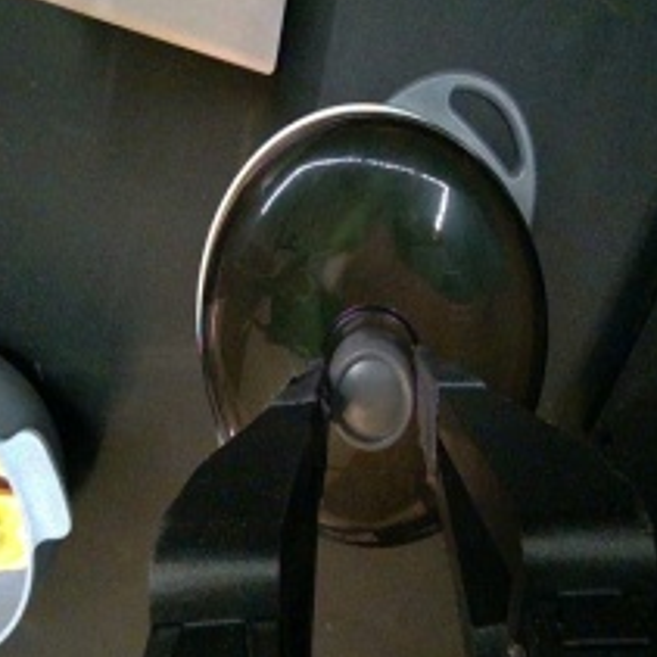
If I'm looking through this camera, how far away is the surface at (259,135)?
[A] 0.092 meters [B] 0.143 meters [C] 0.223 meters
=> C
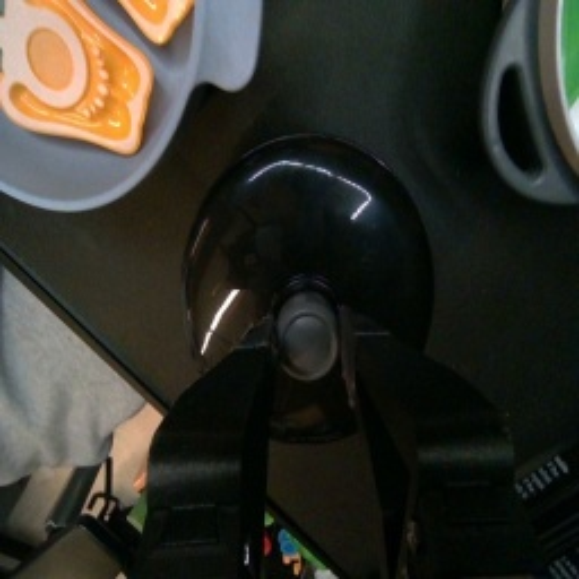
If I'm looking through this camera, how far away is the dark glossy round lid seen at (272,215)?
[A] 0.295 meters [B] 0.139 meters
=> B
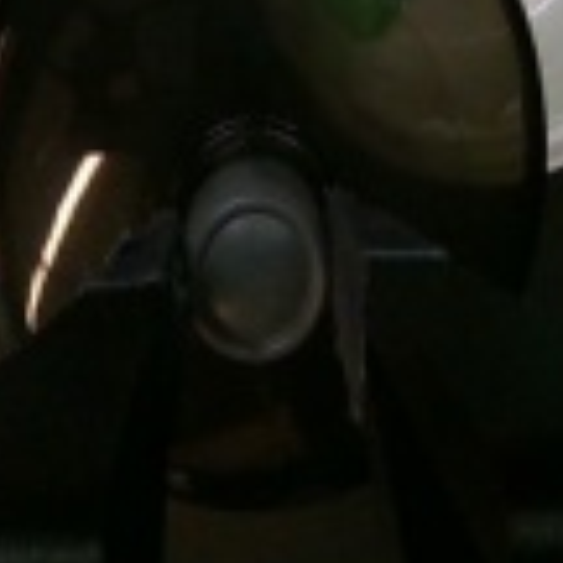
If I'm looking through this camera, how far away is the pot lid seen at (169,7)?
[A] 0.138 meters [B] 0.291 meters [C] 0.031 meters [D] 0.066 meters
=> A
